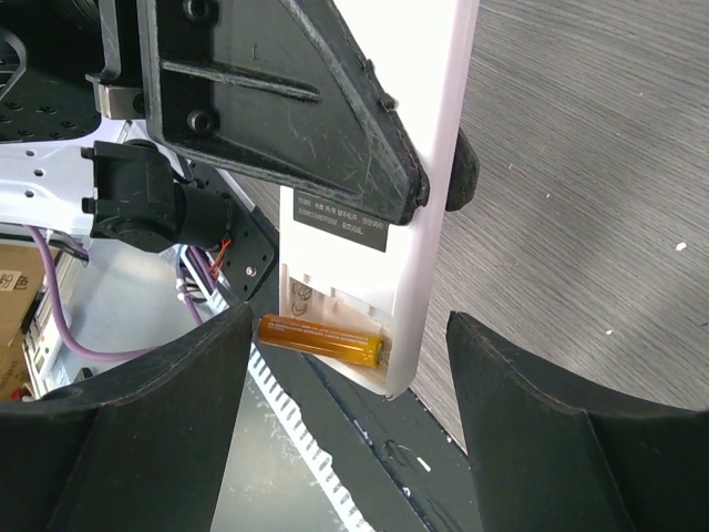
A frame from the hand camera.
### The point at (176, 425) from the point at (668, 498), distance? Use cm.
About 8.3cm, straight-line.

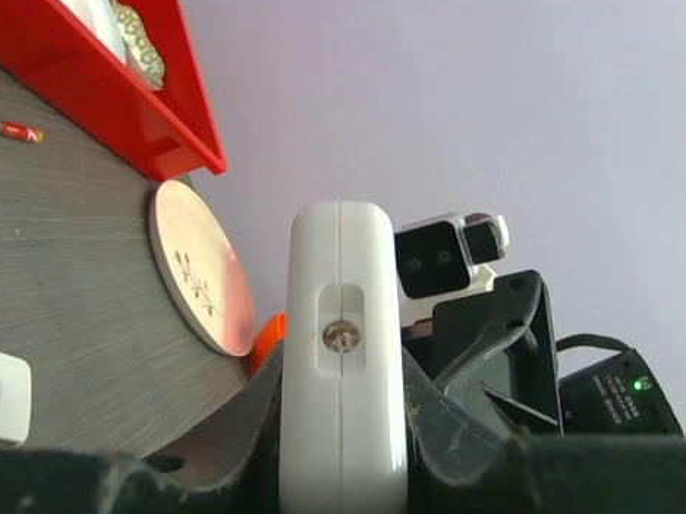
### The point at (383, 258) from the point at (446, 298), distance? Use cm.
About 24.4cm, straight-line.

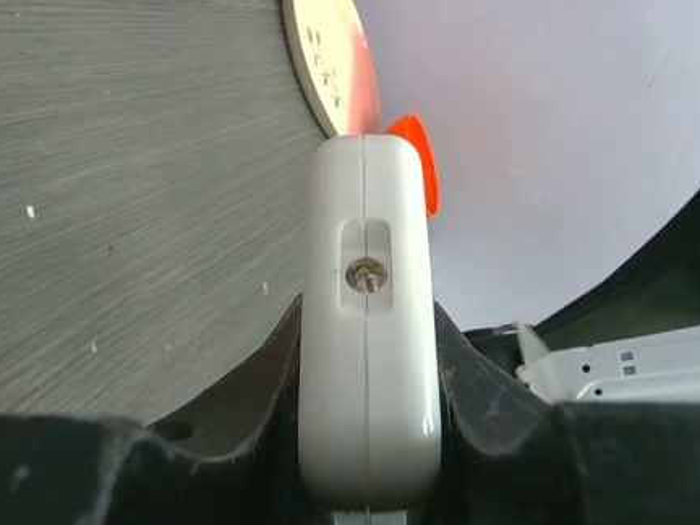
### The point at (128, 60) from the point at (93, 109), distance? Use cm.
About 4.5cm, straight-line.

